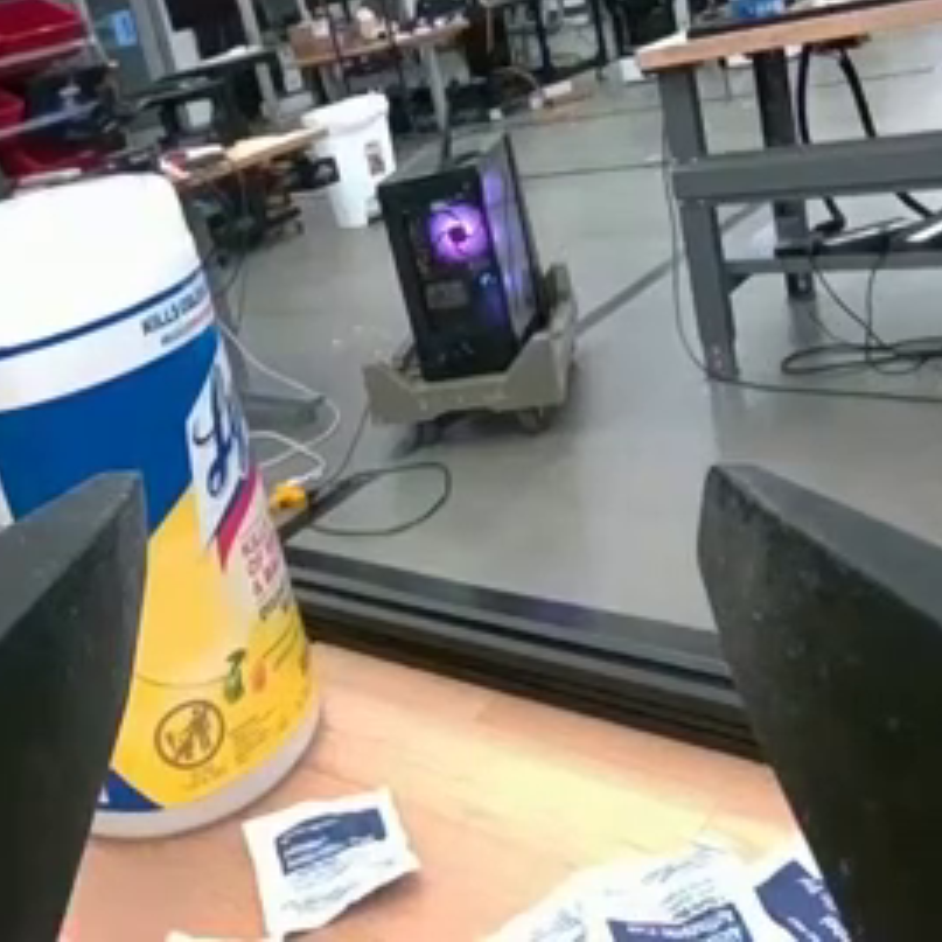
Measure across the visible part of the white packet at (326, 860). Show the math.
Physical size ≈ 5.0 cm
Edges: (255, 882), (403, 837)
Size in the image = √((403 − 255)² + (882 − 837)²) = 155 px
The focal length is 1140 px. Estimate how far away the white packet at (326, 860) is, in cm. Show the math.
Distance = focal length × physical size / size in the image = 1140 × 5.0 / 155 = 36.8 cm
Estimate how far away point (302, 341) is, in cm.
367.7
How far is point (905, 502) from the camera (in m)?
2.023
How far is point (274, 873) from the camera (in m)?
0.365
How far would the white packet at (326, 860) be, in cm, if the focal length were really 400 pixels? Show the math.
Distance = focal length × physical size / size in the image = 400 × 5.0 / 155 = 12.9 cm
